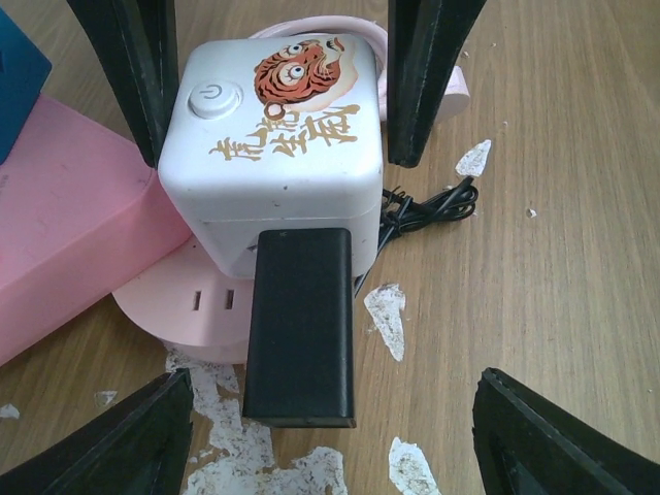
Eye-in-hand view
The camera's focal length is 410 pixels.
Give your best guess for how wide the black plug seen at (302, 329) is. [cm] My estimate is 2.4 cm.
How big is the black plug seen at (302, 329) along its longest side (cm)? Somewhere around 4.8 cm.
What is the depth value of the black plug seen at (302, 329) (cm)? That's 9.6 cm.
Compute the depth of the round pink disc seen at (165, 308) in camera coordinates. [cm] About 15.0 cm from the camera.
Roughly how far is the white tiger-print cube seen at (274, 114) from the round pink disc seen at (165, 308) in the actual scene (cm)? roughly 8.7 cm
